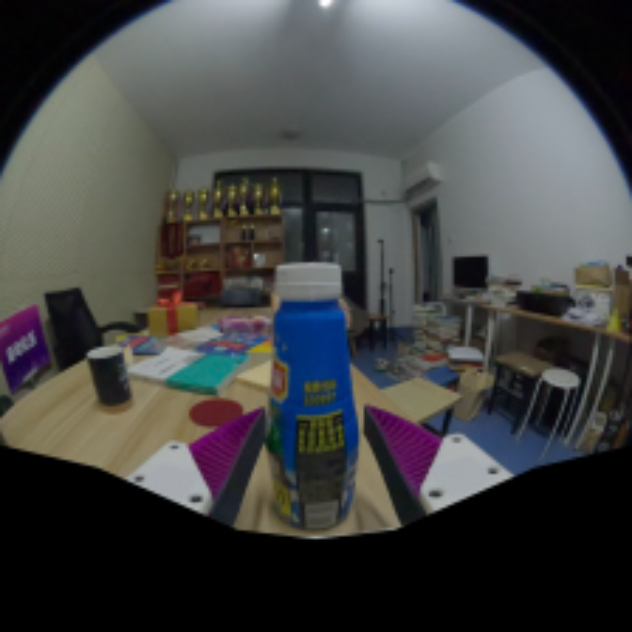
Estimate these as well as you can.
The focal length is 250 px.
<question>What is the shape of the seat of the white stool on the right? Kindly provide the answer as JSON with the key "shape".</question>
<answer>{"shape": "round"}</answer>
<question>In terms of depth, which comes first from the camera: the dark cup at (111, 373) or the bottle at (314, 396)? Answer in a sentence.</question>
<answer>The bottle is closest.</answer>
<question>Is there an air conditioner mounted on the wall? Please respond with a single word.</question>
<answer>Yes</answer>
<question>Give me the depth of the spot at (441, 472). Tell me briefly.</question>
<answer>0.07 m, roughly.</answer>
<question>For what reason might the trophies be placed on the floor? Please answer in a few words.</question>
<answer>The trophies are atop the shelving unit.</answer>
